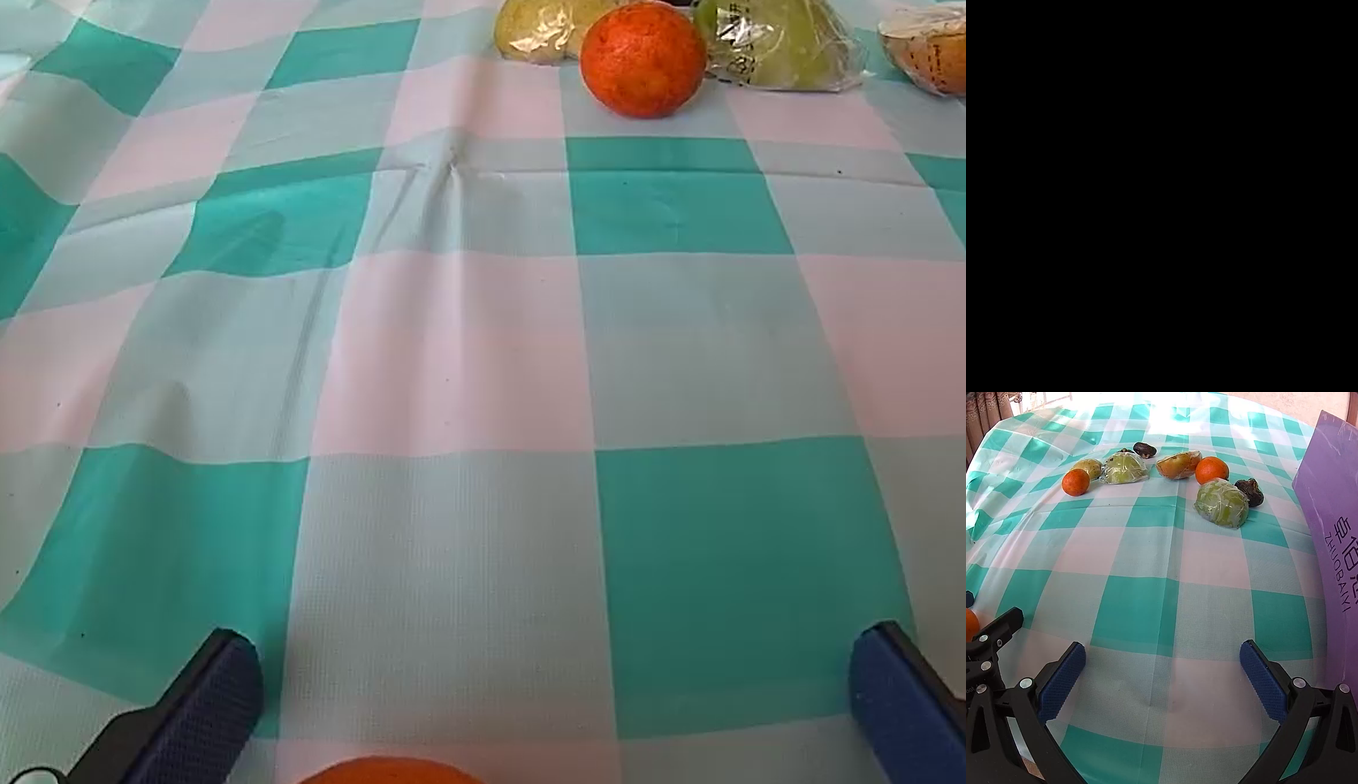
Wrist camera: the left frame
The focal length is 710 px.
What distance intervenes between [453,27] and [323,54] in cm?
5.5

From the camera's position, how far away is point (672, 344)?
0.500 ft

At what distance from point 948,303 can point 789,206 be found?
0.052m

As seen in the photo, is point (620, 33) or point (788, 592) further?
point (620, 33)

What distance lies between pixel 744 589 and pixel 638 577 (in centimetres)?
1.9

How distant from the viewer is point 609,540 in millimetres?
125

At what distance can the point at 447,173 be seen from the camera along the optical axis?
198 millimetres

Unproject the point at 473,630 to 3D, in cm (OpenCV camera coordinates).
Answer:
(-0.2, 4.0, 11.7)

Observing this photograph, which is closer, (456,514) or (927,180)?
(456,514)

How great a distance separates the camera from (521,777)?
10.0 cm

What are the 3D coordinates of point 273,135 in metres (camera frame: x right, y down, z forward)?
(-0.073, -0.088, 0.226)

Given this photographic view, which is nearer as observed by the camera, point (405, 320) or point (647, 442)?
point (647, 442)

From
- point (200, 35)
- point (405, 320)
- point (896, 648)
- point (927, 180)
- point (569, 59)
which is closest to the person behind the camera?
point (896, 648)

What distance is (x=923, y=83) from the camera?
21.7 cm

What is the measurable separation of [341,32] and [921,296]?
9.97 inches

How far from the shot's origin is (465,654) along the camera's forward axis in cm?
11.4

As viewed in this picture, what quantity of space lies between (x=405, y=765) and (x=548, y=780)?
0.027 metres

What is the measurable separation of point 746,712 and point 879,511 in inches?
1.95

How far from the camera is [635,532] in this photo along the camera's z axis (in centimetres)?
12.5

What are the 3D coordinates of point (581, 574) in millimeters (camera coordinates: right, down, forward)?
(17, 32, 121)

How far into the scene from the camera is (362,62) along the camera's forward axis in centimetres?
25.8

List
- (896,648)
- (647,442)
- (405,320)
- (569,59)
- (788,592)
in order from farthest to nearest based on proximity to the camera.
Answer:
1. (569,59)
2. (405,320)
3. (647,442)
4. (788,592)
5. (896,648)

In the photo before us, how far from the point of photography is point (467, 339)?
158 millimetres
